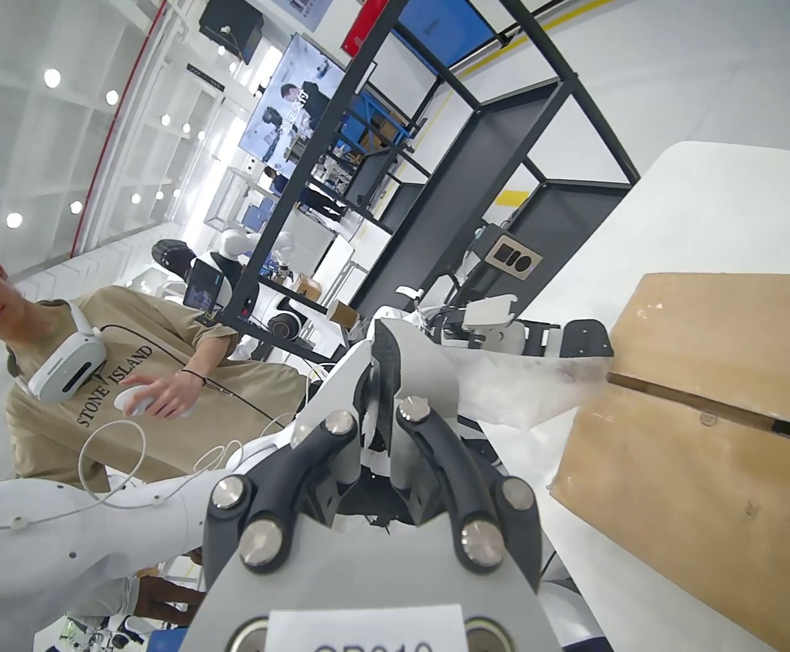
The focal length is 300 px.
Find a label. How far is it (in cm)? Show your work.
Location: (415, 628)
Edge pixels: (268, 628), (464, 628)
Size in pixels = 464 − 268 = 196 px
Physical size ≈ 3.3 cm
Depth = focal length × physical size ÷ size in pixels = 300 × 3.3 ÷ 196 = 5.1 cm
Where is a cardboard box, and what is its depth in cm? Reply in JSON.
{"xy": [676, 462], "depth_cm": 20.9}
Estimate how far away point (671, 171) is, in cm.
45.8
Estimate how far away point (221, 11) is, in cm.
249.7
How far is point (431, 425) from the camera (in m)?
0.08
